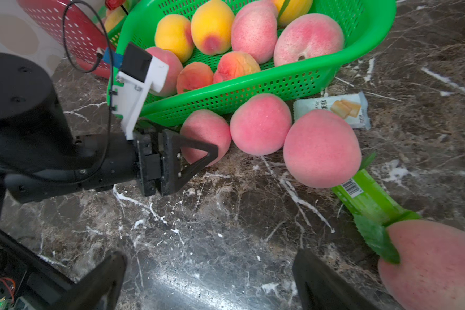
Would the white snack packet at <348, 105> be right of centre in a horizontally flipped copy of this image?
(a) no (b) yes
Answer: a
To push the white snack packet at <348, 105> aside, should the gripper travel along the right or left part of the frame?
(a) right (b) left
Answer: a
